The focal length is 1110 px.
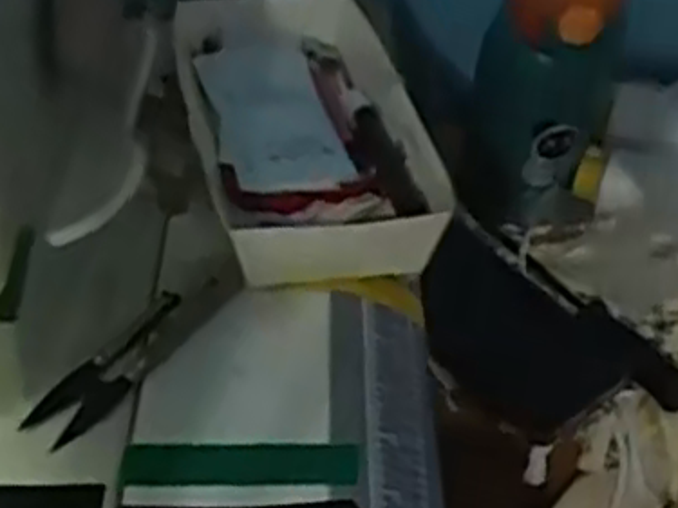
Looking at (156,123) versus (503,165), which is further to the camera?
(503,165)

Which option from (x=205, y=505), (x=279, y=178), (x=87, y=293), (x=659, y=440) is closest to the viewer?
(x=205, y=505)

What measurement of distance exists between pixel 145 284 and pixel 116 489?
113 mm

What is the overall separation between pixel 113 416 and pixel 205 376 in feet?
0.139

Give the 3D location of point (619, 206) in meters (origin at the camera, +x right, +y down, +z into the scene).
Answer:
(0.187, -0.031, 0.738)

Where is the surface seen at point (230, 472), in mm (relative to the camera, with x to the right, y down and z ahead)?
(-36, 72, 362)

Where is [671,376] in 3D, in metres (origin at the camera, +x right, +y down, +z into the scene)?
(0.194, 0.072, 0.643)

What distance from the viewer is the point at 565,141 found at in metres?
0.738

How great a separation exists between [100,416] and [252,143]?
0.556 feet

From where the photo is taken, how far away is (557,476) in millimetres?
621

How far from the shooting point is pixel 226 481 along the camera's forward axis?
0.358 meters

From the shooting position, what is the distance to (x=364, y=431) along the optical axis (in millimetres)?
381

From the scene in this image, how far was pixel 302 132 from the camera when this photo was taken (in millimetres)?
507

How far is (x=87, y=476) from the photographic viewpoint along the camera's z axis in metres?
0.362

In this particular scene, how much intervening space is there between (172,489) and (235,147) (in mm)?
192

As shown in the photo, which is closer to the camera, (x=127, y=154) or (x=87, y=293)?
(x=127, y=154)

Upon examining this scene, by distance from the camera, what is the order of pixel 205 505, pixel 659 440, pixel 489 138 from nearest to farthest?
pixel 205 505
pixel 659 440
pixel 489 138

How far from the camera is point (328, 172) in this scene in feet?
1.590

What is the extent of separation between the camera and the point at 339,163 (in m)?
0.490

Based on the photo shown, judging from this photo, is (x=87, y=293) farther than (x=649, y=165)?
No

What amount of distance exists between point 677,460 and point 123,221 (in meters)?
0.365

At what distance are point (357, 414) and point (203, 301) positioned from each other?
7.9 cm

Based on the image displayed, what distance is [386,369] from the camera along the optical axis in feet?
1.355
